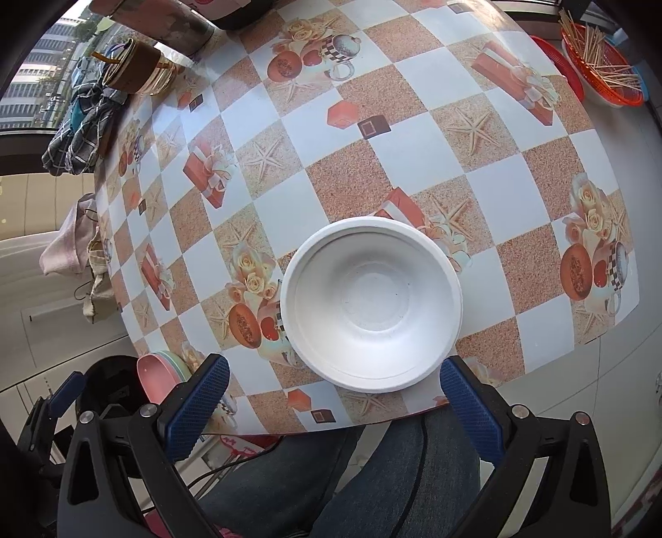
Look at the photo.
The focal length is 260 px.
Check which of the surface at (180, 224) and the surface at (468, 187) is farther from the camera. It would be the surface at (180, 224).
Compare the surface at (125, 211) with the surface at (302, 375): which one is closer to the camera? That would be the surface at (302, 375).
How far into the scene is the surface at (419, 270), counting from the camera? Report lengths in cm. The depth is 18.5 centimetres.
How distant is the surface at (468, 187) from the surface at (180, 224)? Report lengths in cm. It comes to 31.4 centimetres.
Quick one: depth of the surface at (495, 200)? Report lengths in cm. Close to 17.2 centimetres.
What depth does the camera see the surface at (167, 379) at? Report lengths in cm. The depth is 32.8 centimetres.
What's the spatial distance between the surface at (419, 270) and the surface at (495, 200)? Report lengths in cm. Around 9.2 centimetres.
